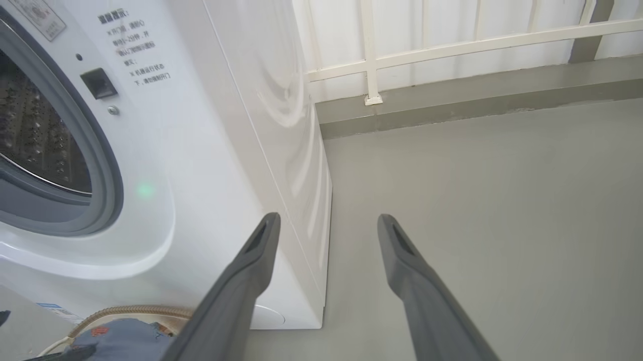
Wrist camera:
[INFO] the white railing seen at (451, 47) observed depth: 32.0 in
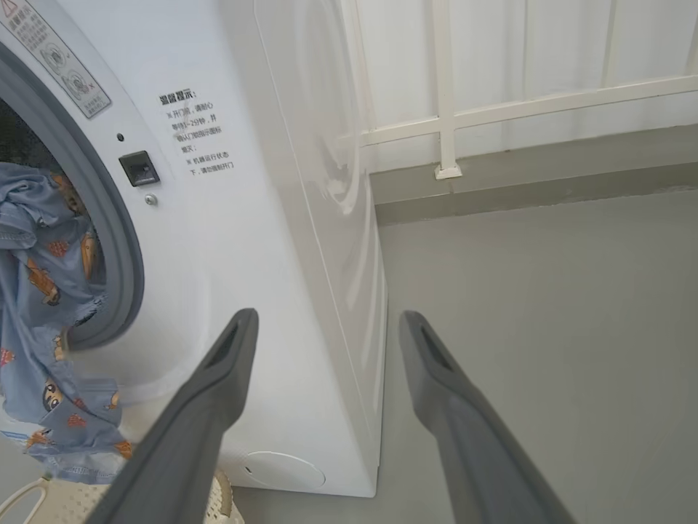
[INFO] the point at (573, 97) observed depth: 33.5 in
